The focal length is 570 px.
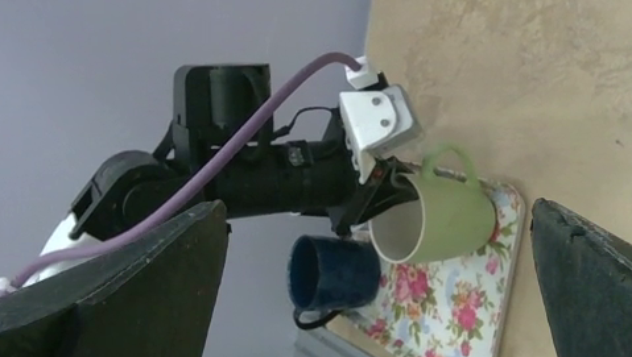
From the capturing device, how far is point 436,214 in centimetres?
49.5

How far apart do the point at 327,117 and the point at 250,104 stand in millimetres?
432

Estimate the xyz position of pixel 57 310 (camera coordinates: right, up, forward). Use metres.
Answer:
(-0.035, -0.018, 0.082)

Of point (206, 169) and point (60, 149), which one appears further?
point (60, 149)

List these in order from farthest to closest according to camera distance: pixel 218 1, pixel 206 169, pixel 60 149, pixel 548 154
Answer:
pixel 218 1 → pixel 60 149 → pixel 548 154 → pixel 206 169

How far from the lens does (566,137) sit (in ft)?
1.585

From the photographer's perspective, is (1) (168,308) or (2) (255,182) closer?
(1) (168,308)

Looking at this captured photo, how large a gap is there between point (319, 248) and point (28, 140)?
358 millimetres

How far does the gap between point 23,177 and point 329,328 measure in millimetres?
421

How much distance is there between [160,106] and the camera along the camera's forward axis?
755 mm

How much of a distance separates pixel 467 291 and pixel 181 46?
18.67 inches

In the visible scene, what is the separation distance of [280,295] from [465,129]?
15.43 inches

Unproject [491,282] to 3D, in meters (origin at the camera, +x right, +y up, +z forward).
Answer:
(0.168, -0.099, 0.538)

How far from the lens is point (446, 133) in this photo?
0.628 meters

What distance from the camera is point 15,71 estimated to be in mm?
683

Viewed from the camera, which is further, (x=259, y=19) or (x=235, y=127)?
(x=259, y=19)

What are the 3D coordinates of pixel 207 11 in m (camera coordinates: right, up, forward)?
(-0.143, 0.224, 0.771)

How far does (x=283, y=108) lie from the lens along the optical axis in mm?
829

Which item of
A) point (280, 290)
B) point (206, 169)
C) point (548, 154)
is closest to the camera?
point (206, 169)

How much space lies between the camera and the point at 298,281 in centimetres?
71.8

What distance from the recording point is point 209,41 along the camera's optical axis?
2.540ft

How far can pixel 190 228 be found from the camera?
0.122m

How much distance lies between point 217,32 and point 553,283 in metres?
0.713
